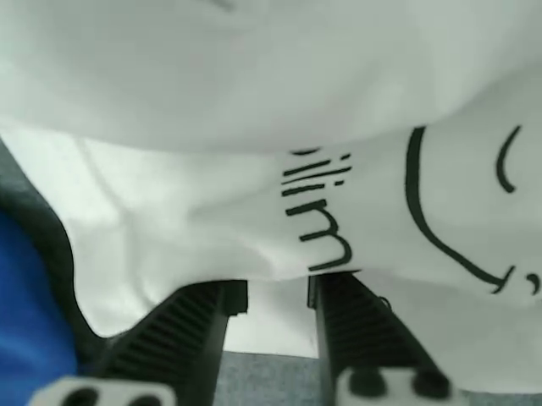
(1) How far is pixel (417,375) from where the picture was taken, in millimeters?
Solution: 102 millimeters.
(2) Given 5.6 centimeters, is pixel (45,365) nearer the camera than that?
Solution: No.
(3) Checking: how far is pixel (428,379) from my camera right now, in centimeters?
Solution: 10.1 centimeters.
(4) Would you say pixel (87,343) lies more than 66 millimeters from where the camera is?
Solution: Yes.
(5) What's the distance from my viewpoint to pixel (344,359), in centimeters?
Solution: 11.2 centimeters.
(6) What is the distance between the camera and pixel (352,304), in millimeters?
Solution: 137 millimeters.
